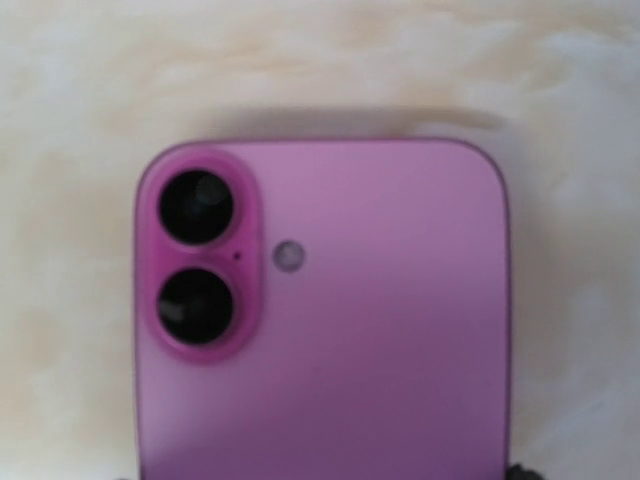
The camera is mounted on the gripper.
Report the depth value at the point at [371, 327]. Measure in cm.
8.8 centimetres.
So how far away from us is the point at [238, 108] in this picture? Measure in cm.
11.1 centimetres from the camera.
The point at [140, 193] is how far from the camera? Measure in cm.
It's roughly 9.2 centimetres from the lens.
